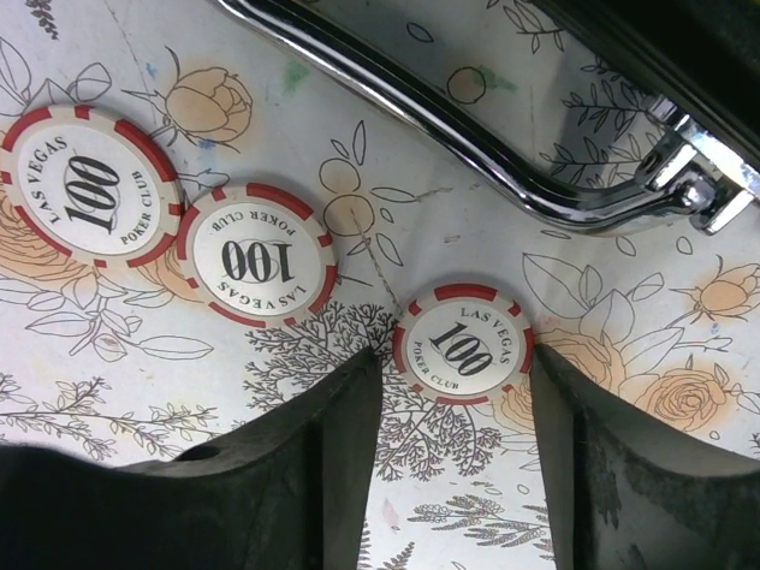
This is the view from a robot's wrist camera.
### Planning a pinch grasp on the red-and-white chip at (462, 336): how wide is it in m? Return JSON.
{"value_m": 0.040}

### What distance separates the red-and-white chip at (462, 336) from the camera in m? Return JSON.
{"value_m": 0.147}

